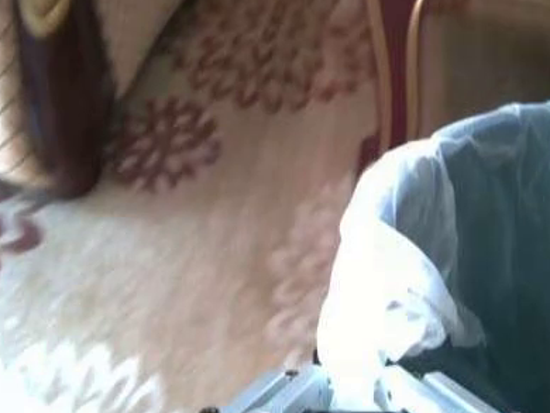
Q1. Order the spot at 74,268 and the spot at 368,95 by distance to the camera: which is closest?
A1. spot at 74,268

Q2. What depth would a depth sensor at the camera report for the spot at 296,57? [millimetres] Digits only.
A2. 1075

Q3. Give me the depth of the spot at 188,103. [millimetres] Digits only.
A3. 964

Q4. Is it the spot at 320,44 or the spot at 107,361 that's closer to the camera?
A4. spot at 107,361

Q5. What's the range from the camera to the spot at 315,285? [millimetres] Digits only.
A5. 697

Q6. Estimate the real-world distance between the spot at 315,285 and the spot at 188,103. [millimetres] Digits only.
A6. 436

